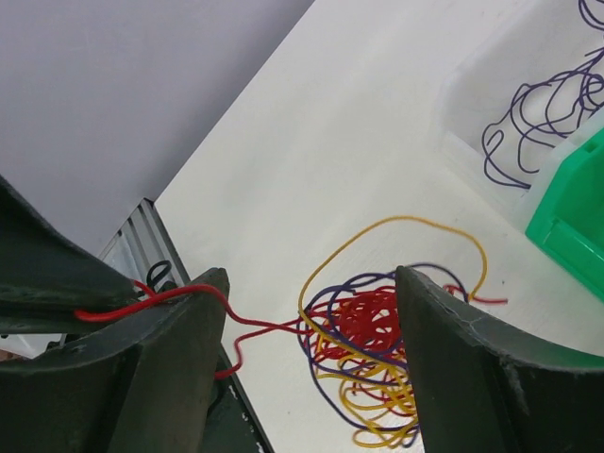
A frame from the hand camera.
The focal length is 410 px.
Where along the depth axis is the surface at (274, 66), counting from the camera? I'd say 63 cm.
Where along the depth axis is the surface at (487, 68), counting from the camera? I'd say 32 cm.
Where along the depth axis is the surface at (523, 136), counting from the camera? I'd say 34 cm.
